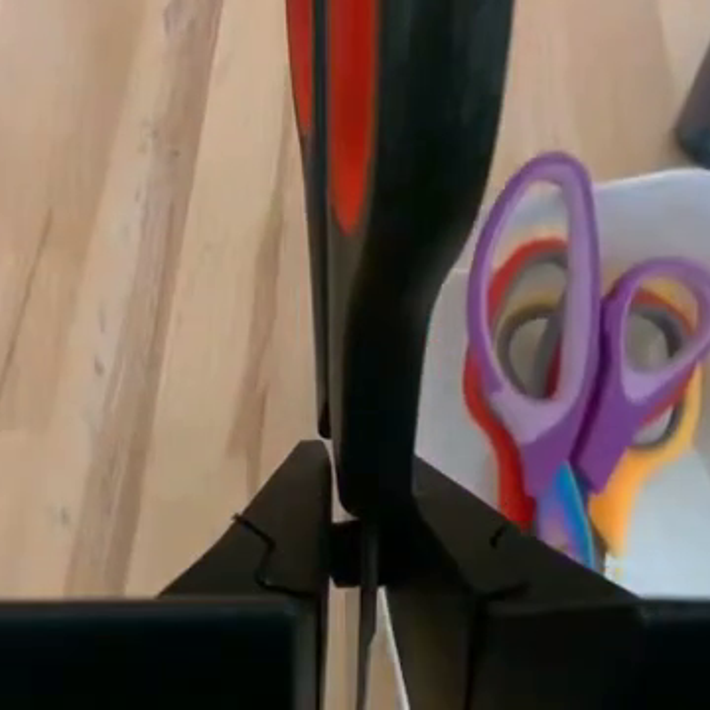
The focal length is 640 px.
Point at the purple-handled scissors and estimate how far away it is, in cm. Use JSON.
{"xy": [574, 426], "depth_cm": 19.0}
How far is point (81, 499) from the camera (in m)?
0.260
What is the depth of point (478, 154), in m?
0.053
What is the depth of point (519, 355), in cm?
21.7
